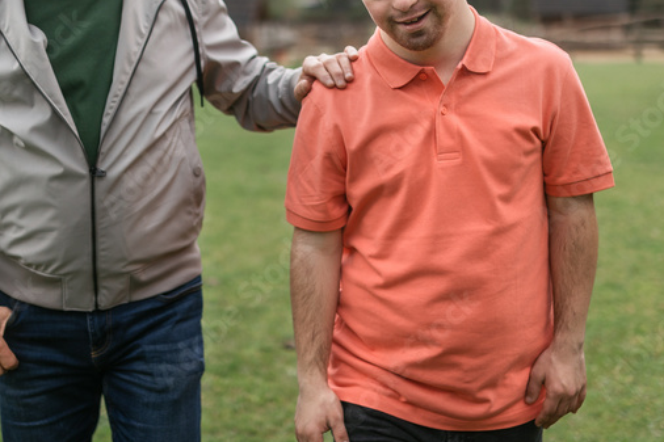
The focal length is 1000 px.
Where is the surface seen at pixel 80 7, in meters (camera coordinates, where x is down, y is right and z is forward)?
(-0.54, -0.63, 2.46)

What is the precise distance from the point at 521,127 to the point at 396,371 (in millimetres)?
577

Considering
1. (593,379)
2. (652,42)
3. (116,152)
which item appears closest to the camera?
(116,152)

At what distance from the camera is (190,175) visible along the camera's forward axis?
2.56m

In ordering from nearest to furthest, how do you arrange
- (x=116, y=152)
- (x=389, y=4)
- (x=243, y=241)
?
(x=389, y=4)
(x=116, y=152)
(x=243, y=241)

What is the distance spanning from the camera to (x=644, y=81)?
23817mm

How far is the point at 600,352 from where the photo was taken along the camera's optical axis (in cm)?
548

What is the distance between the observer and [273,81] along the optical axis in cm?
272

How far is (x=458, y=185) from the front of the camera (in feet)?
6.85

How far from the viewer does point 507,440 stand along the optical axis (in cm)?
221

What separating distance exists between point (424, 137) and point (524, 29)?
151 ft

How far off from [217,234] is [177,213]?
6002 millimetres

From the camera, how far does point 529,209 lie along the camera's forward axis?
2.15 meters

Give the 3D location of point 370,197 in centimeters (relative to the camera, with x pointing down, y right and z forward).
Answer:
(-5, 8, 217)

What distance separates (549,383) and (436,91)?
2.21 feet

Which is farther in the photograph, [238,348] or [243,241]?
[243,241]

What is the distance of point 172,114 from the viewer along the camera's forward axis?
251 cm

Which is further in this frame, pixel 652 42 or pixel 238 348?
pixel 652 42

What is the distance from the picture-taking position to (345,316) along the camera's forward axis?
2254 millimetres

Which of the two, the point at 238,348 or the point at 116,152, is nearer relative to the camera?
the point at 116,152

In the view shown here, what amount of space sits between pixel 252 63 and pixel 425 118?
0.82m

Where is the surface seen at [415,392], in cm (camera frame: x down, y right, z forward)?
(36, 17, 213)

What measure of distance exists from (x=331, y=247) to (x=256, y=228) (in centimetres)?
650
